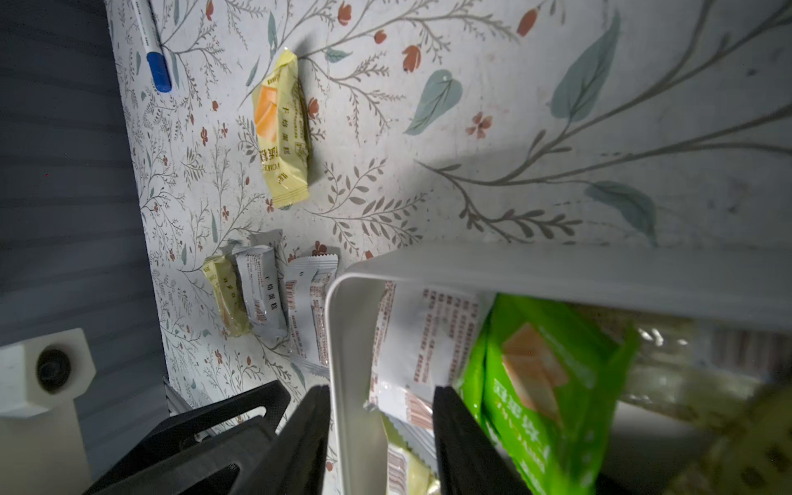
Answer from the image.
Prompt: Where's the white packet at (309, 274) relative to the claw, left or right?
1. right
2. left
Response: 2

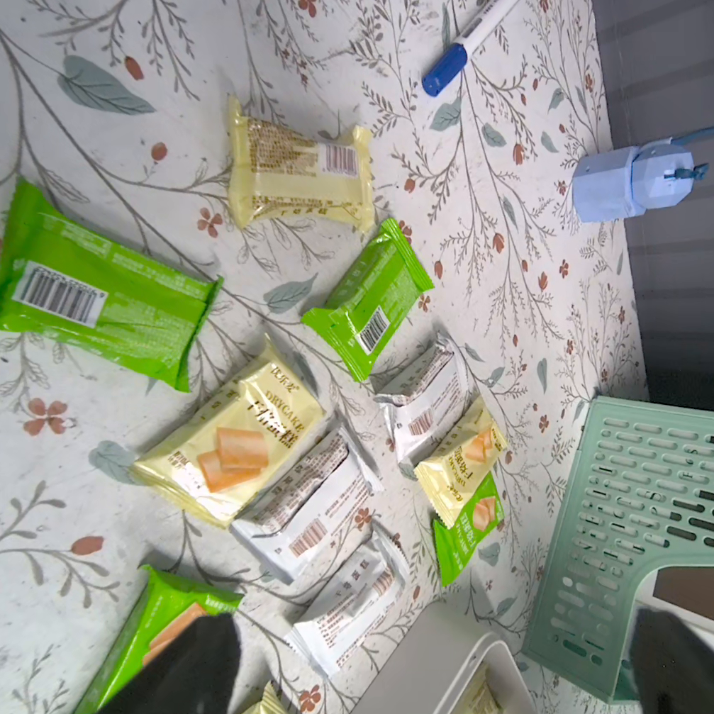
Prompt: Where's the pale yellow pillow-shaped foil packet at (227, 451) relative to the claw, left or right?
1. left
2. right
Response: 1

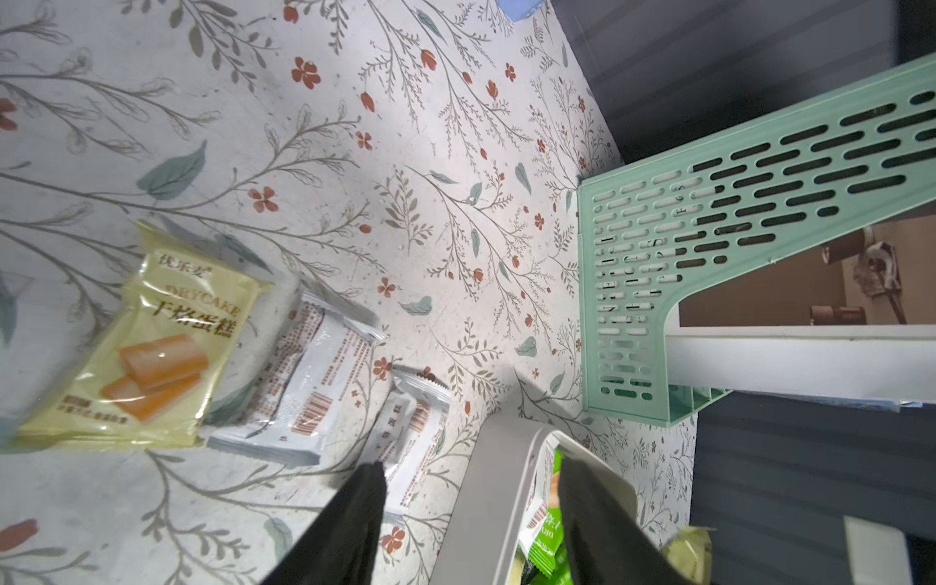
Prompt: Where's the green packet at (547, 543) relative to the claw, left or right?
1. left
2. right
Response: 2

